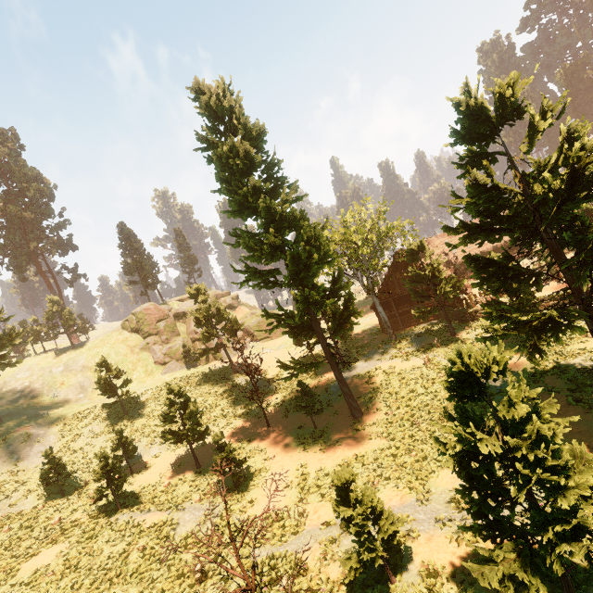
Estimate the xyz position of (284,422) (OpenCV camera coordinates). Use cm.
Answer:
(-93, 1014, 2378)

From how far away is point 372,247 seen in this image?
1218 inches

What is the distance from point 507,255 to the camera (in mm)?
13586

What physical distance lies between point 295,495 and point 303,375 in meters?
14.7

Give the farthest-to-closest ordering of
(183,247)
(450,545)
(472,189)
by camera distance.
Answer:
(183,247) > (472,189) > (450,545)

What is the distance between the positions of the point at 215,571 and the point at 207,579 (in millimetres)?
396

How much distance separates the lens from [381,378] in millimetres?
23734

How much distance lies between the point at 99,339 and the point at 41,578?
37896 mm

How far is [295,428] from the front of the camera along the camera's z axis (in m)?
22.5

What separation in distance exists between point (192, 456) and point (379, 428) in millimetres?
14248

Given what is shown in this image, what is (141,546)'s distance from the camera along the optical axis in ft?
44.9

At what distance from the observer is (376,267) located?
2759 cm

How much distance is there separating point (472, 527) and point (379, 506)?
2.42 meters

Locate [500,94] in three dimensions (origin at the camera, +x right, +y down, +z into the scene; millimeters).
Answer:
(7644, -7575, 11094)

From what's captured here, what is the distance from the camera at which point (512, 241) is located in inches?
542

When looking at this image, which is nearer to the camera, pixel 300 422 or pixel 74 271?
pixel 300 422

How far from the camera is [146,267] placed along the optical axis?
5212cm

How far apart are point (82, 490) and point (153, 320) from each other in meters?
25.8

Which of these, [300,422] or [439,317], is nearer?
[300,422]

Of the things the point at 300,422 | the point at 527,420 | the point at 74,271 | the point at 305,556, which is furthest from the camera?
the point at 74,271

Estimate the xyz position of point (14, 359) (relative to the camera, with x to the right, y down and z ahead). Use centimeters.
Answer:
(-5986, 1347, 6291)

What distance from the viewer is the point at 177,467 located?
2141cm

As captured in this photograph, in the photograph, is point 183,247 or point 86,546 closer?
point 86,546
